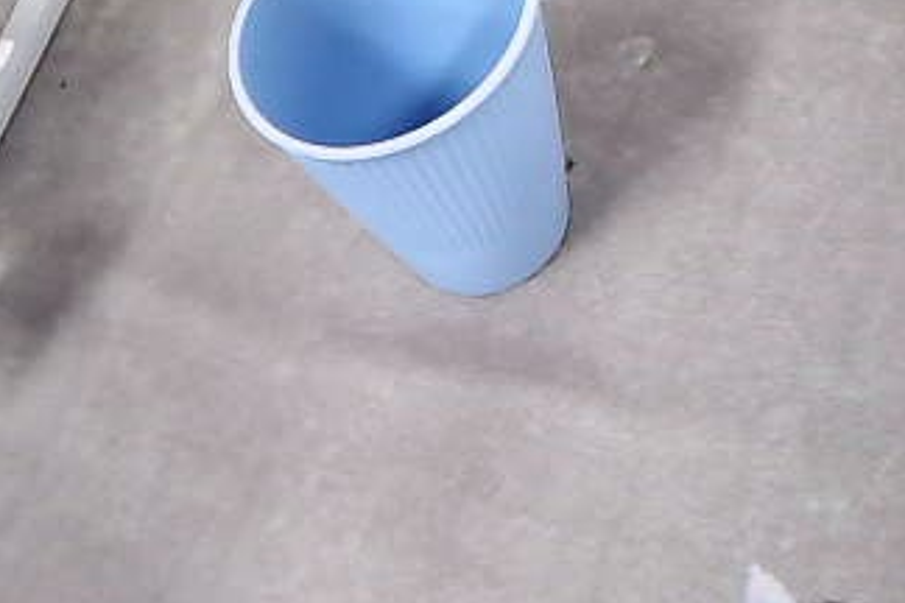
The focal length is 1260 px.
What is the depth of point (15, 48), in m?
0.513
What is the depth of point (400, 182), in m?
0.316
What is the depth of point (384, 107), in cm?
39.6
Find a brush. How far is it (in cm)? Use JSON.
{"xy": [9, 96], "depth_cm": 50.9}
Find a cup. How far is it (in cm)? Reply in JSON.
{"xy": [417, 96], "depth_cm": 40.0}
